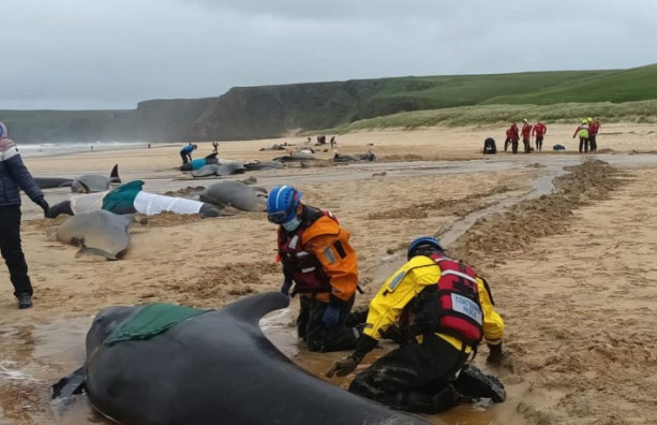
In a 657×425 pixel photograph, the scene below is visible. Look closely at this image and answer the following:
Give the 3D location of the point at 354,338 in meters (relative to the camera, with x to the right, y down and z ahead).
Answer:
(0.23, 1.13, 6.35)

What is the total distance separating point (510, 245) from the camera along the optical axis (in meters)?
10.2

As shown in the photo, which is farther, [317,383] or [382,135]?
[382,135]

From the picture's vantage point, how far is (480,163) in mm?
27233

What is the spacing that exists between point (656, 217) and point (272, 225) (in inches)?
255

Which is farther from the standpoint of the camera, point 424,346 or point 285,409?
point 424,346

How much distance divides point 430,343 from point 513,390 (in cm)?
88

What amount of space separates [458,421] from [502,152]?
103ft

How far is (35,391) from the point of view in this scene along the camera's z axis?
554 centimetres

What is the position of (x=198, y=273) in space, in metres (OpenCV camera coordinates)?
(-1.70, 0.79, 9.29)

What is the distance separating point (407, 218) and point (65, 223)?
5984 millimetres

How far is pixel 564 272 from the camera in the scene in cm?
837

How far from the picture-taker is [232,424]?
3942 millimetres

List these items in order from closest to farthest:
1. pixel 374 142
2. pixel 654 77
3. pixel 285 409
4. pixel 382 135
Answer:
pixel 285 409 → pixel 374 142 → pixel 382 135 → pixel 654 77

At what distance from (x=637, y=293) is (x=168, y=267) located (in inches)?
233

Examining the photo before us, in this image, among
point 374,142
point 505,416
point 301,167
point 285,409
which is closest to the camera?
point 285,409

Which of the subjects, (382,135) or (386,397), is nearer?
(386,397)

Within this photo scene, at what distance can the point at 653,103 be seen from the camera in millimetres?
51402

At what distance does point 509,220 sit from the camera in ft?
39.8

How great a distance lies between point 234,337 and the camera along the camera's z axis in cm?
477

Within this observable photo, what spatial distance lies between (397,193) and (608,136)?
26.9 m

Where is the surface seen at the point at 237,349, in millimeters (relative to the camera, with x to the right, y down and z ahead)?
(-589, 883, 4572)

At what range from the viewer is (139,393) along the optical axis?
4616 millimetres
